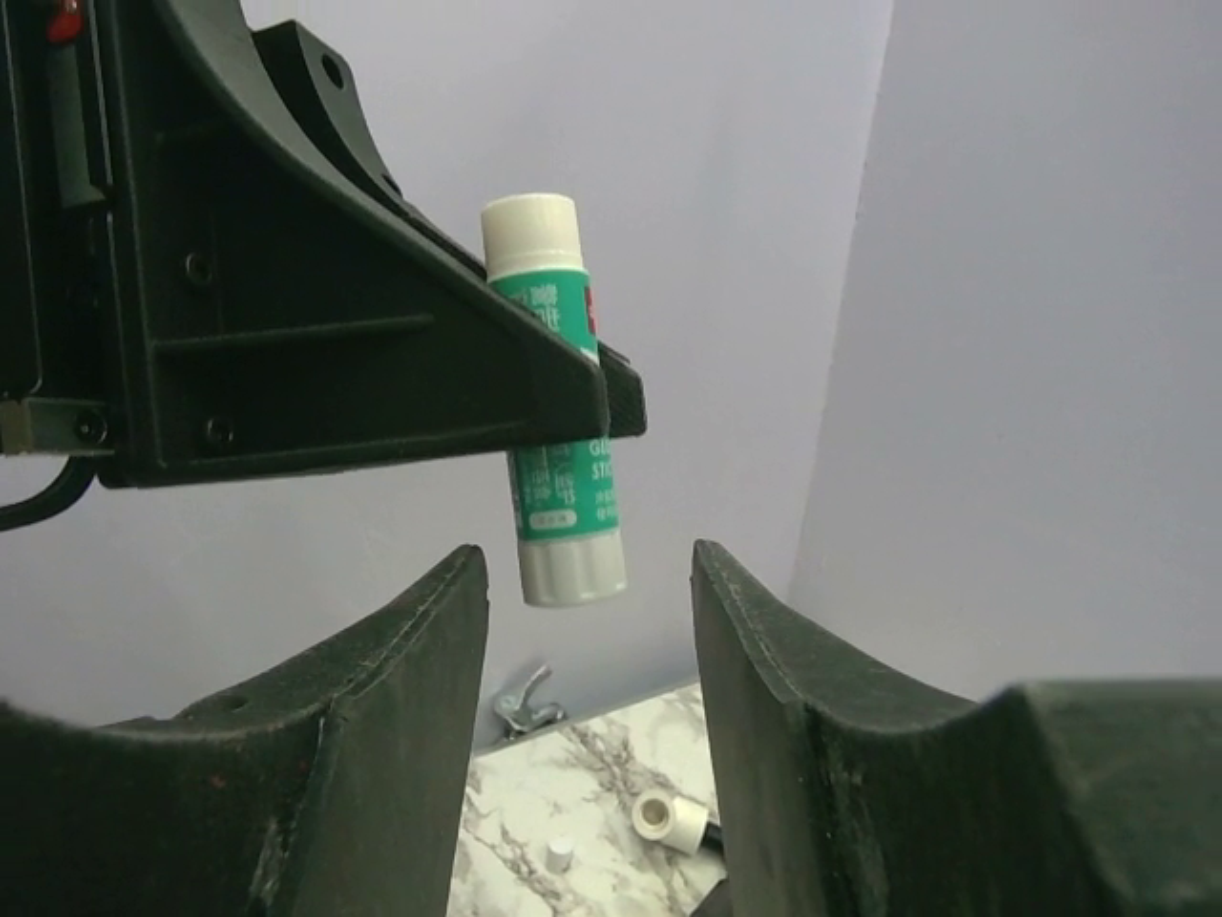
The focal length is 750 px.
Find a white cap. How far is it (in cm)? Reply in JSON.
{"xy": [531, 234], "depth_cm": 13.2}
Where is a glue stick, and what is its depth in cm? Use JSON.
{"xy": [566, 511], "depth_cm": 13.2}
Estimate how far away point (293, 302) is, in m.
0.136
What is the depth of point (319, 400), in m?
0.136
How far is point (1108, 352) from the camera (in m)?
0.640
